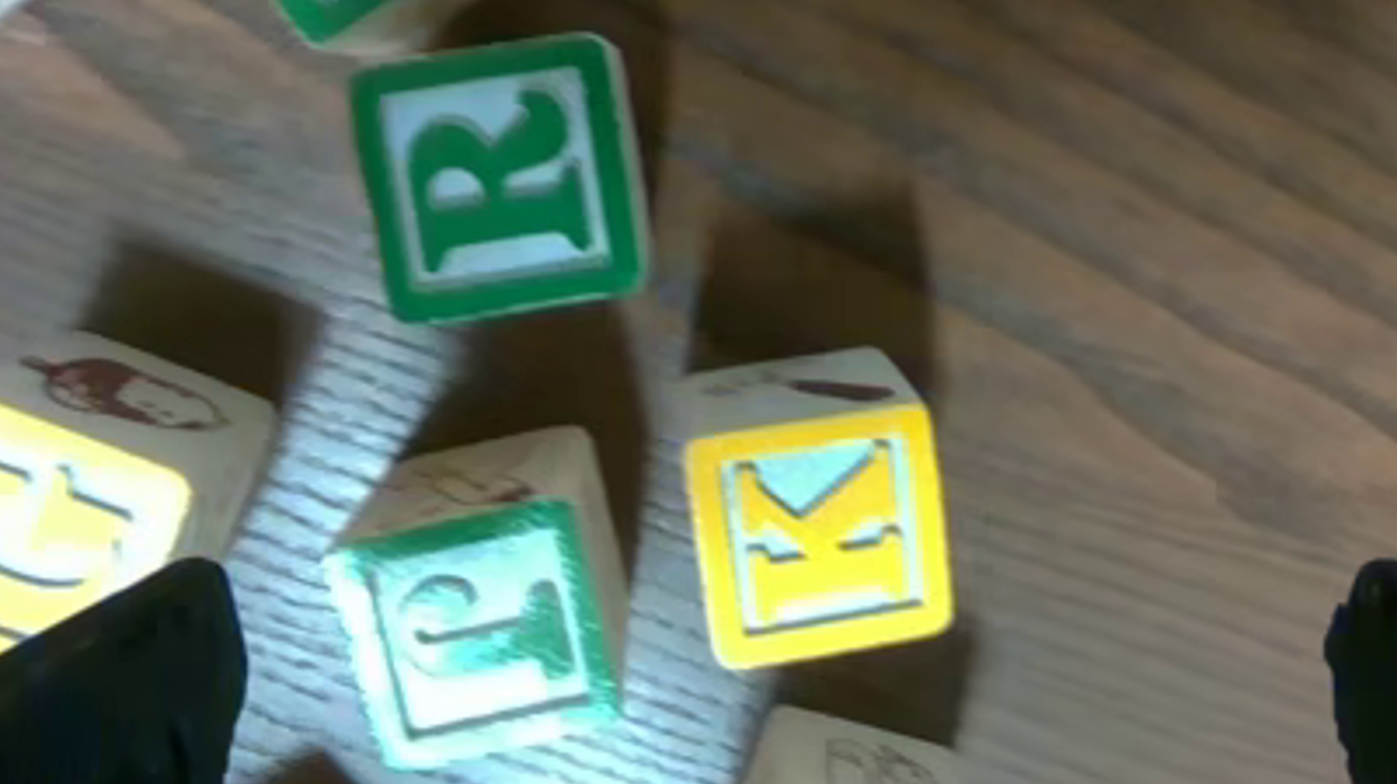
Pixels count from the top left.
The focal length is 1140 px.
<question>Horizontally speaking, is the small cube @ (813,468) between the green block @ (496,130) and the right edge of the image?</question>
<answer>yes</answer>
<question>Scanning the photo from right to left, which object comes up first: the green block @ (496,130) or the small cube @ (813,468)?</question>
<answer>the small cube</answer>
